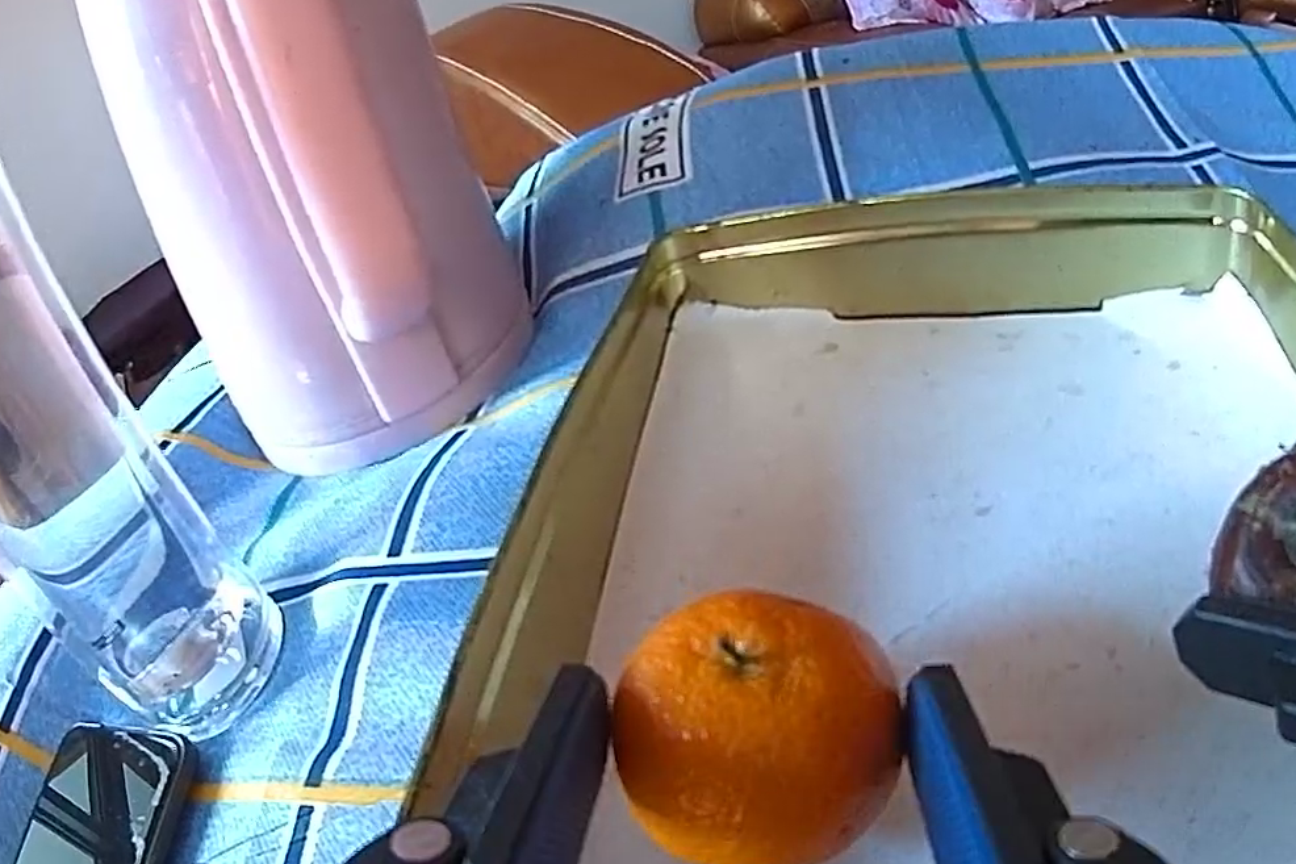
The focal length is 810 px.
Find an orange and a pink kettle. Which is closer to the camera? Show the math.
Orange: pixel (759, 730), depth ≈ 10.5 cm
Pink kettle: pixel (305, 151), depth ≈ 17.4 cm
Comparison: 10.5 < 17.4
Closer: orange
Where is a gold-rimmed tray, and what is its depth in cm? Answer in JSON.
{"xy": [568, 454], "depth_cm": 18.4}
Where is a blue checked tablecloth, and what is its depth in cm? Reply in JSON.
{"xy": [1238, 112], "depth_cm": 30.1}
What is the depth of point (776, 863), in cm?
10.7
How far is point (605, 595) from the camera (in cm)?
19.2
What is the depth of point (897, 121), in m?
0.324
